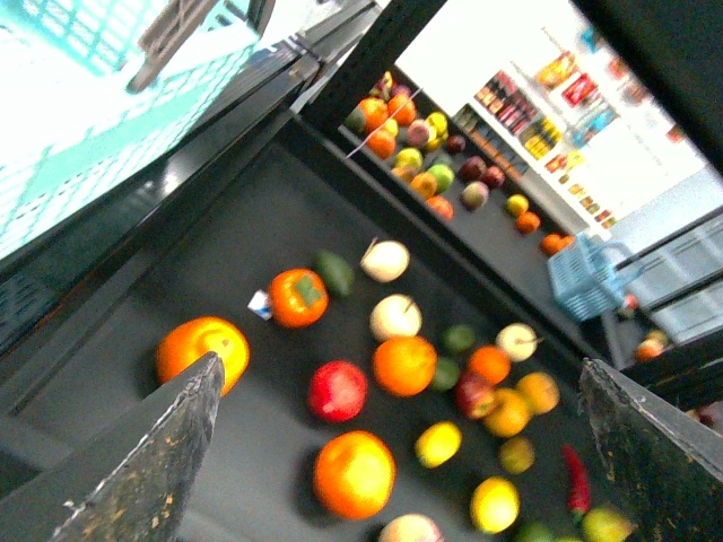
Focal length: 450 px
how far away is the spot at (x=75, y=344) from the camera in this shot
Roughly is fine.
405 millimetres

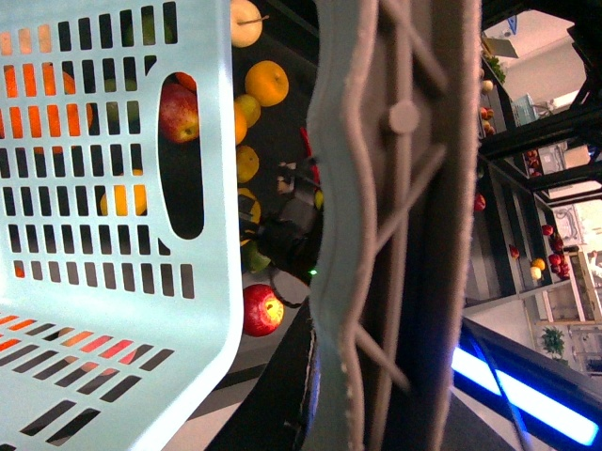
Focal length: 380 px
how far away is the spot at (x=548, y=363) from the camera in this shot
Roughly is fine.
280 millimetres

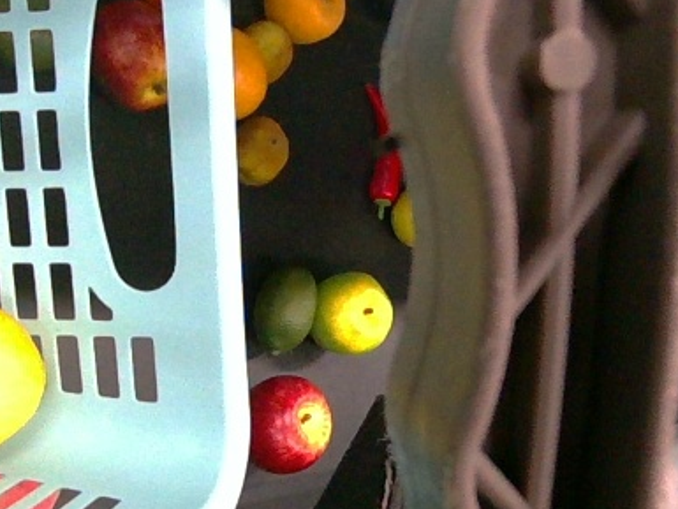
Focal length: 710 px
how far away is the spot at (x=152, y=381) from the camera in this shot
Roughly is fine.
241 millimetres

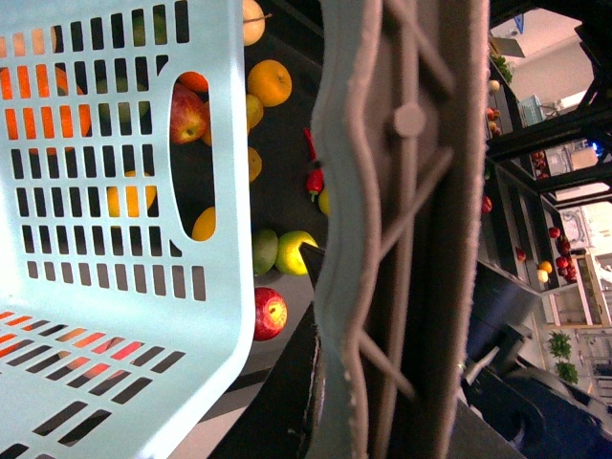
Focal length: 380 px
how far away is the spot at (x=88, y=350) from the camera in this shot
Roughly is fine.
230 millimetres

